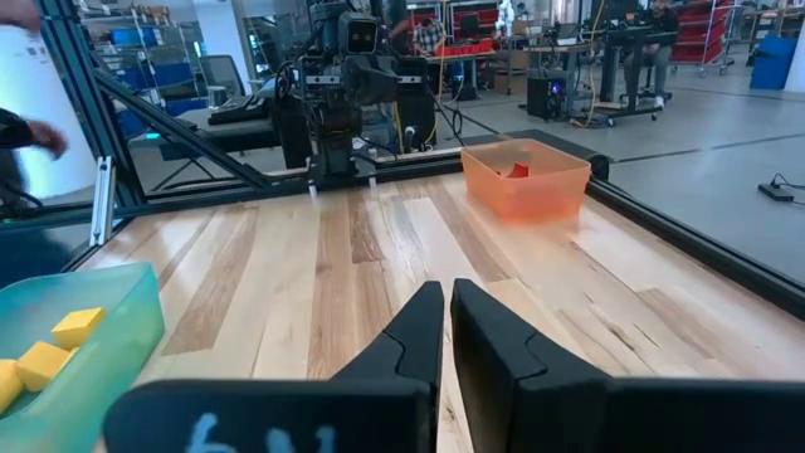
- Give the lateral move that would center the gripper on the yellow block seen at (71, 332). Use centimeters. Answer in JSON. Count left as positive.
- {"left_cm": 28}
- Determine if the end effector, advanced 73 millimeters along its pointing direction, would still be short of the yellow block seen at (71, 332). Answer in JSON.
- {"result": true}
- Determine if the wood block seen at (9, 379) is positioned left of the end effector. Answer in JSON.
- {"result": true}
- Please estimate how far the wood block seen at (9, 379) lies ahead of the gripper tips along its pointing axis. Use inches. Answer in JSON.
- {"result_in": 6}
